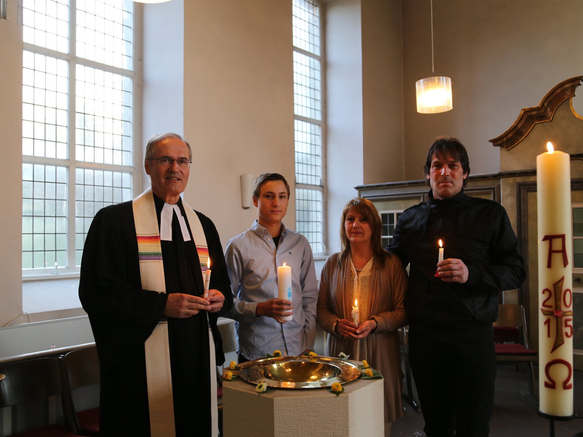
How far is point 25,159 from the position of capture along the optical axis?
4.22 meters

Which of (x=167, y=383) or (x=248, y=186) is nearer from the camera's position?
(x=167, y=383)

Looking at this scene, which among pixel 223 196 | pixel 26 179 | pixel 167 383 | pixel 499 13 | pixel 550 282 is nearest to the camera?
pixel 550 282

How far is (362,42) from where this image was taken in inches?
292

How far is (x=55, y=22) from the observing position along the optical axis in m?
4.48

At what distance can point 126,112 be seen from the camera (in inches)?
198

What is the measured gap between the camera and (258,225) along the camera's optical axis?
241 cm

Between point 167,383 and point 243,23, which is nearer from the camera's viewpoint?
point 167,383

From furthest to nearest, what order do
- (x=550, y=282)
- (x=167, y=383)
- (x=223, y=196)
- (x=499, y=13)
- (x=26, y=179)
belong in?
(x=499, y=13) > (x=223, y=196) > (x=26, y=179) > (x=167, y=383) > (x=550, y=282)

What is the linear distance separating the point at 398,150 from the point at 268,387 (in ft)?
24.0

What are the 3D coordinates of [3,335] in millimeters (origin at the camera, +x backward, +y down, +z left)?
(-3303, 851, 2094)

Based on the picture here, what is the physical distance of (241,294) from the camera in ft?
7.77

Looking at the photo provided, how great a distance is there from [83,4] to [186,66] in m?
1.21

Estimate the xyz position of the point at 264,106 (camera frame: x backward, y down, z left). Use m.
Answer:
(-5.73, -1.40, 0.34)

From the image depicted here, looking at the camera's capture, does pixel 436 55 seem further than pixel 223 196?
Yes

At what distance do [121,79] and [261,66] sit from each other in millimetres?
1694

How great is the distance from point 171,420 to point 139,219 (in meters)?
0.84

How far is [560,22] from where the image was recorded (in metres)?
6.64

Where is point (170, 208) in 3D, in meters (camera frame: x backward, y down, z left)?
(-2.02, -0.04, 0.53)

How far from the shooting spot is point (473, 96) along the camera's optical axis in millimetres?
7391

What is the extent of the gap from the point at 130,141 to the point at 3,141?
1725 mm

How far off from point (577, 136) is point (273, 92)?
11.8 feet

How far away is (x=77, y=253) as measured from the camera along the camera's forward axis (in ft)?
14.9
